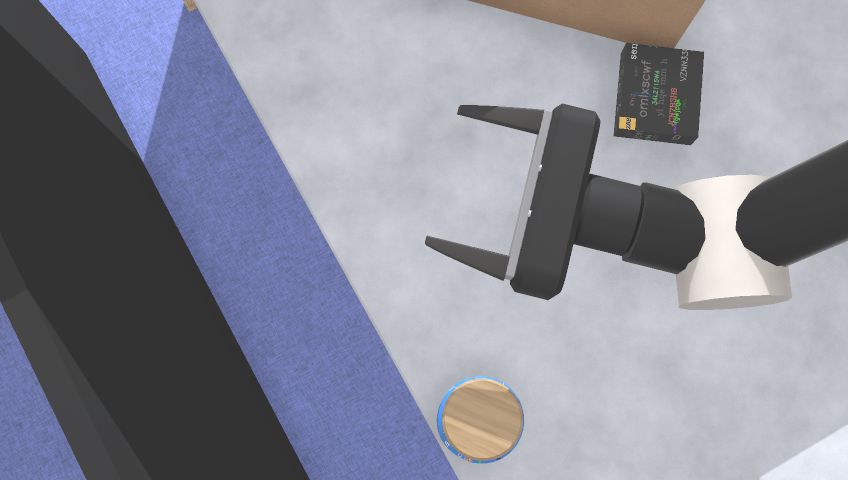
1. What's the length of the vector from the point at x=296, y=469 to the box at x=659, y=94, in cm? Number only.
84.5
2. From where this photo was taken, how far away is the jar at x=480, y=420, in cm? Number only.
72.4
3. Depth reading at the box at x=659, y=94, in cm? Number only.
86.4
4. What distance is the point at x=427, y=434 from the camera at, in cm? Number only.
154.0
